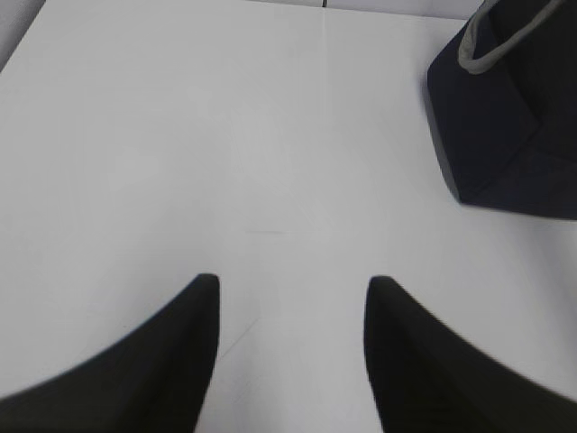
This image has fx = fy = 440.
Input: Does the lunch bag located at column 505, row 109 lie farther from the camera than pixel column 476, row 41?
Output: No.
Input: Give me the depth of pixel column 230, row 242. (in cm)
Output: 38.7 cm.
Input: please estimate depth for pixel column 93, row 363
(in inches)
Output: 2.9 in.
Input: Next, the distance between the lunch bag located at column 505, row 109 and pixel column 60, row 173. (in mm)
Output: 409 mm.
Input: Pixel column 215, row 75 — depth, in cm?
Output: 52.9 cm.
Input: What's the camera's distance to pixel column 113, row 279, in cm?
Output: 35.3 cm.
